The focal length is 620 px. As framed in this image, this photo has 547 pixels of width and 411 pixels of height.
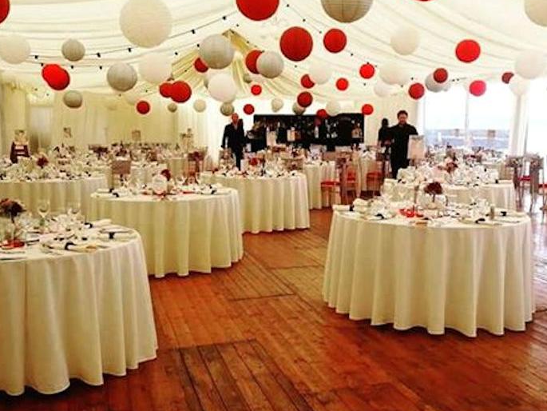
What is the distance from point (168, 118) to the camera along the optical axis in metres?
21.2

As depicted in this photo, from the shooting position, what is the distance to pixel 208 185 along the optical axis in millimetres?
7508

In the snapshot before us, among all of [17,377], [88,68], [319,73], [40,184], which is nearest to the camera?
[17,377]

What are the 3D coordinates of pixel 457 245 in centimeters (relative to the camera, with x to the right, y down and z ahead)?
(136, 30, 460)

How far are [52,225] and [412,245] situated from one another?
8.49ft

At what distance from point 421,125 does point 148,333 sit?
50.3ft

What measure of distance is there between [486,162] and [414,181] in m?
5.62

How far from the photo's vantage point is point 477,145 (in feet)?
64.9

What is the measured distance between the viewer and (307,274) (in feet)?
21.8

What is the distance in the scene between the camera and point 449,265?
463cm

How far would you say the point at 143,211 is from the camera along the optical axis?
21.1ft

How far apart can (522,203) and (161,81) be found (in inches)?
288

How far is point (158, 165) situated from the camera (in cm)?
1279

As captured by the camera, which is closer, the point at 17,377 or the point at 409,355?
the point at 17,377

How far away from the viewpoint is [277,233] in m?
9.20

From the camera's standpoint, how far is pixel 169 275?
6.59 metres

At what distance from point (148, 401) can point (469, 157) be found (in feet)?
36.4

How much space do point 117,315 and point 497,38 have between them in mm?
7254

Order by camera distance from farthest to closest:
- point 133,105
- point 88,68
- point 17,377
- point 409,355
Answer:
point 133,105 > point 88,68 > point 409,355 > point 17,377

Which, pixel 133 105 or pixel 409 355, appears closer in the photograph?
pixel 409 355

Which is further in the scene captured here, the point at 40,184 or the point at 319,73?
the point at 319,73

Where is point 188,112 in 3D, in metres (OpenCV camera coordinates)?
(-2.87, -3.16, 21.30)

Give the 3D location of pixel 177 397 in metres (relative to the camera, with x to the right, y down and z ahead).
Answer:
(-0.56, 1.12, 3.66)
